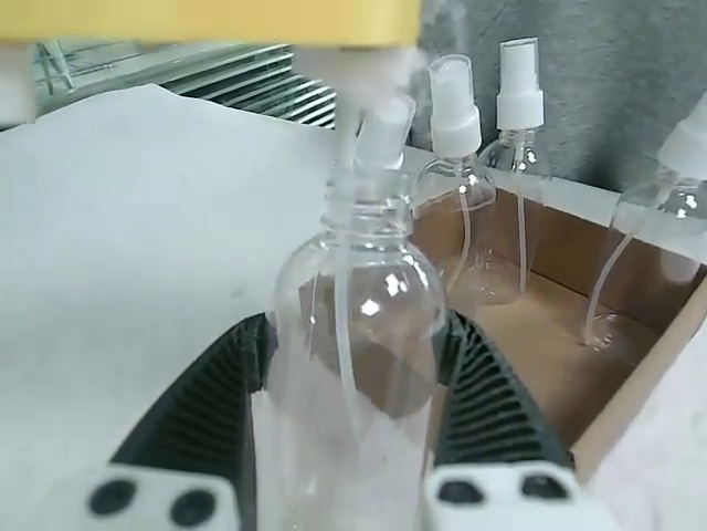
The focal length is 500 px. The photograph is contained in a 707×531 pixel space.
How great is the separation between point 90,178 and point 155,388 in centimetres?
30.4

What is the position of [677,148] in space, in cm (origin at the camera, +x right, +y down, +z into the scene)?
(13.0, -4.9, 20.7)

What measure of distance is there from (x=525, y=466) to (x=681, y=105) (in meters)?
0.363

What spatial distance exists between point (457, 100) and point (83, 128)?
541 mm

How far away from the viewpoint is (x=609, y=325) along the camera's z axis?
0.926 feet

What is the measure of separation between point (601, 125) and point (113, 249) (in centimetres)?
38.7

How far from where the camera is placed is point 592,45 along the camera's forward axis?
36.0 centimetres

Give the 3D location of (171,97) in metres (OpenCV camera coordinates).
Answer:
(-0.272, -0.236, 0.705)

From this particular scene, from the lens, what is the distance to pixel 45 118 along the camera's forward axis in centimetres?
62.8

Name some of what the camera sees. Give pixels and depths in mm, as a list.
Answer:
- shallow brown cardboard box (650,356): 219 mm

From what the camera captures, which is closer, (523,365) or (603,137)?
(523,365)

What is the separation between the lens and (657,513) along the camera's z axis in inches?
8.36

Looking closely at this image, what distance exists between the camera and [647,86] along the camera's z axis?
1.164 feet

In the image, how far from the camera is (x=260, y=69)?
866 mm

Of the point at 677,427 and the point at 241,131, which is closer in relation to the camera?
the point at 677,427

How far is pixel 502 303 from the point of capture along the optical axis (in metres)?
0.320

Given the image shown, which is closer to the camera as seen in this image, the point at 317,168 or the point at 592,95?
the point at 592,95

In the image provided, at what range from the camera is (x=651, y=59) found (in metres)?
0.344
